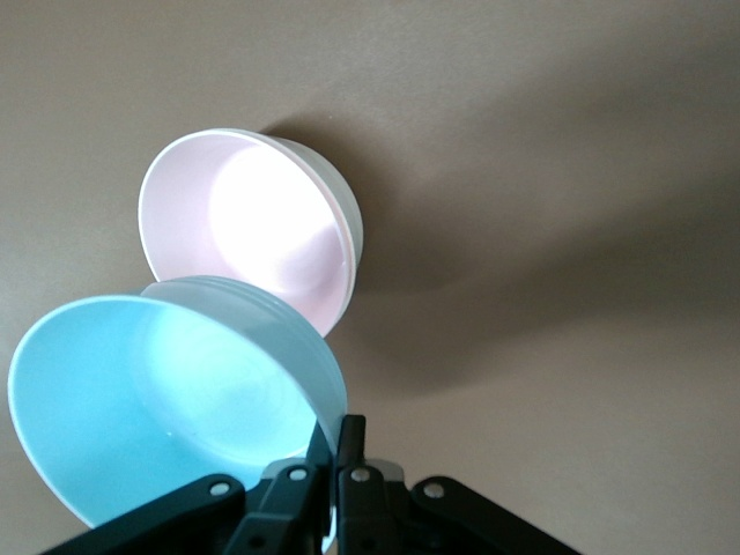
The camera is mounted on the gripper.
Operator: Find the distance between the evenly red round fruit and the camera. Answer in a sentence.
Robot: The camera can't see the evenly red round fruit from here.
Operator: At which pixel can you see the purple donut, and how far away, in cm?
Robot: I can't spot any purple donut.
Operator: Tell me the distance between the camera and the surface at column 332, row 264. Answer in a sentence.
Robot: The surface at column 332, row 264 appears at a camera distance of 26 centimeters.
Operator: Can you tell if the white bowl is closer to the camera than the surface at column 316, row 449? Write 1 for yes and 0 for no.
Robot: 0
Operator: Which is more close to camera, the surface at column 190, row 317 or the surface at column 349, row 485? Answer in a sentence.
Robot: Out of the surface at column 190, row 317 and the surface at column 349, row 485, closest to the camera is the surface at column 349, row 485.
